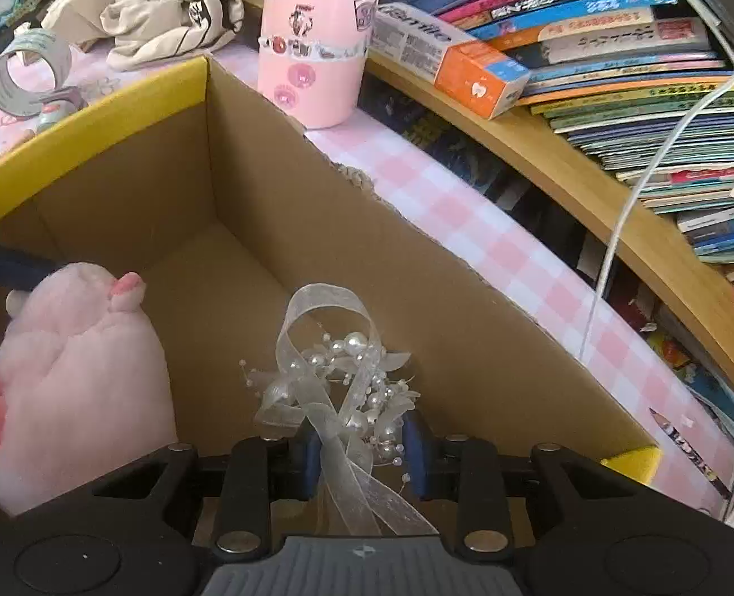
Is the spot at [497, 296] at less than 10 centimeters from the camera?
no
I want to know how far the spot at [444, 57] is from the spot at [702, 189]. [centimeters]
24.0
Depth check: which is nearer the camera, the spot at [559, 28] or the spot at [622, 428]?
spot at [622, 428]
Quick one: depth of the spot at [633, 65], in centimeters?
24.2
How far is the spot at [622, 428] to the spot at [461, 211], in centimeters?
22.1
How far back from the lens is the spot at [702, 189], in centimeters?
25.7
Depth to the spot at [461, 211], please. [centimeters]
30.4
